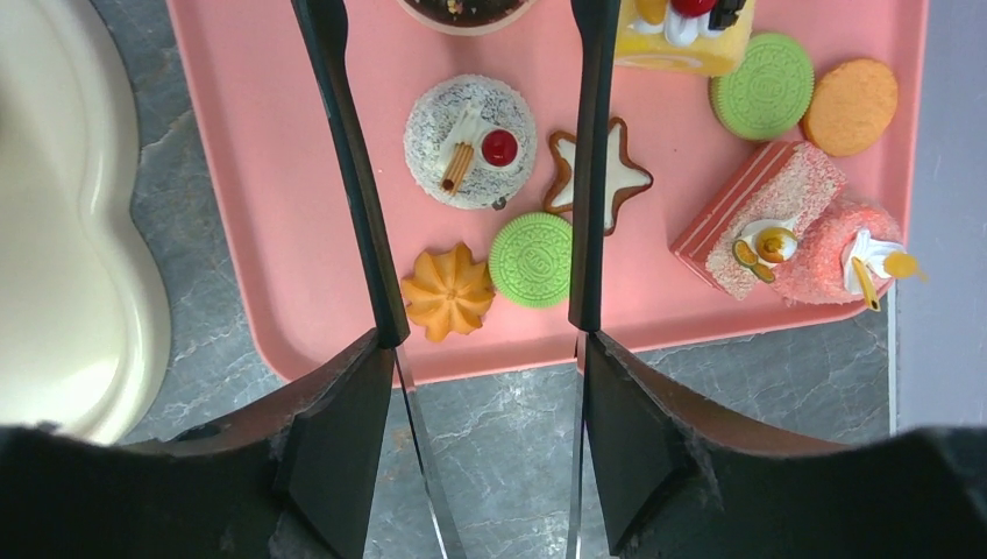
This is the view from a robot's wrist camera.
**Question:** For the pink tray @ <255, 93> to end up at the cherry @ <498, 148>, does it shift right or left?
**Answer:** right

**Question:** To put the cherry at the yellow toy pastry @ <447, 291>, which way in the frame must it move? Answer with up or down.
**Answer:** down

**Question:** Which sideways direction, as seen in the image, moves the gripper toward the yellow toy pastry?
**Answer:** left

